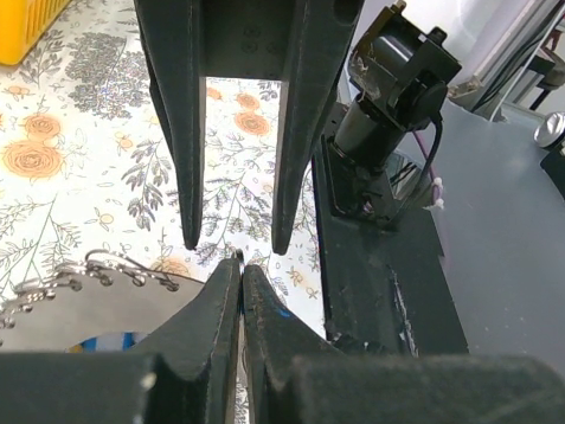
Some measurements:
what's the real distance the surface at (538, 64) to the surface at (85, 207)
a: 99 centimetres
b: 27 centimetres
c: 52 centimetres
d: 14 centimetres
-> a: 99 centimetres
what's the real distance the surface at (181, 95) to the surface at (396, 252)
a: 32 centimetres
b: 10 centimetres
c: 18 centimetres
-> a: 32 centimetres
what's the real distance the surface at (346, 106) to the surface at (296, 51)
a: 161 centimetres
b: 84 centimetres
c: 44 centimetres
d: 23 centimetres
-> c: 44 centimetres
